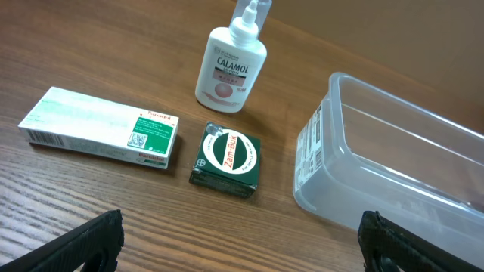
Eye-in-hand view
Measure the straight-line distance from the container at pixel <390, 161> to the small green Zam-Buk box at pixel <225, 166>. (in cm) 24.4
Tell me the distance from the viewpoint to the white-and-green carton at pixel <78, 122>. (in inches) 8.2
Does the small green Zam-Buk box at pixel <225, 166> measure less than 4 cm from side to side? No.
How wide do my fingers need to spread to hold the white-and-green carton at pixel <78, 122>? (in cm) 5.2
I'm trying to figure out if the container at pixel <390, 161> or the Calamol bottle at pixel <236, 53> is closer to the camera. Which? Calamol bottle
